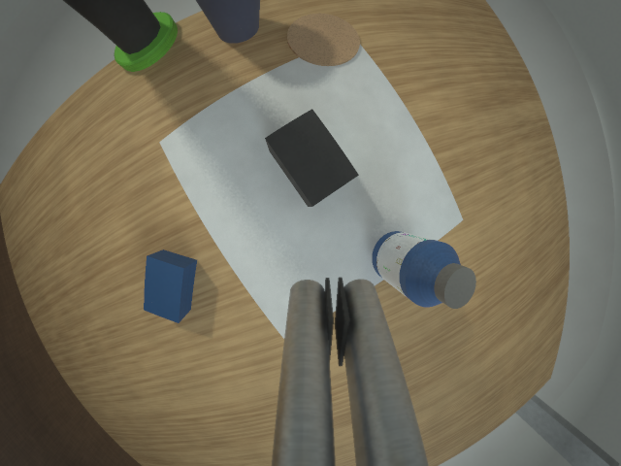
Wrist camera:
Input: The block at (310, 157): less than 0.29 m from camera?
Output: yes
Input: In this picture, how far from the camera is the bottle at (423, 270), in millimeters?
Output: 161 mm
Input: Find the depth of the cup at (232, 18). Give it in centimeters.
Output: 16.1 cm
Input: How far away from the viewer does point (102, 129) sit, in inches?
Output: 8.0 in
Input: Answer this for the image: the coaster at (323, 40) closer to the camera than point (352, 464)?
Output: yes
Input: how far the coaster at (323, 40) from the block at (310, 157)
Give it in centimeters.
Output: 16.4 cm
